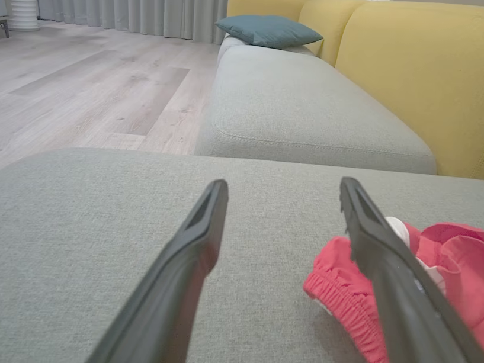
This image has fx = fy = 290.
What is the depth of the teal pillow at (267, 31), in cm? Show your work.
Real size ≈ 55.6 cm
Edge pixels: (222, 30), (317, 33)
Size in pixels = √((317 − 222)² + (33 − 30)²) = 95 px
Distance = focal length × real size / size in pixels = 290 × 55.6 / 95 = 169.7 cm
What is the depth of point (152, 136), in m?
1.200
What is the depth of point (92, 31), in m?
2.888
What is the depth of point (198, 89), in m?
1.844
